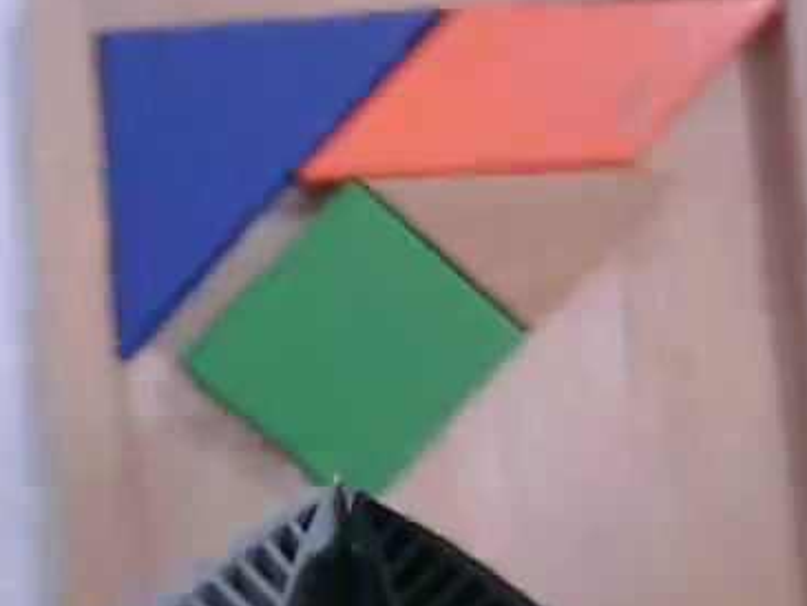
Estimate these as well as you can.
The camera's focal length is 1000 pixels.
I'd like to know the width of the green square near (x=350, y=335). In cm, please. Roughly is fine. 3 centimetres
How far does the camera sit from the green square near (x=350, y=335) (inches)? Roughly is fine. 5 inches
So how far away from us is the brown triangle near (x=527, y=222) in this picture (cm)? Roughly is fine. 14 centimetres
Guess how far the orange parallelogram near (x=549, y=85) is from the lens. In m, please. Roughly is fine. 0.14 metres
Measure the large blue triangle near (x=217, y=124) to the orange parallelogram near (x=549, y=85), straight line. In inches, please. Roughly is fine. 2 inches
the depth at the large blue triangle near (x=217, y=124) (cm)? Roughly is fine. 14 centimetres
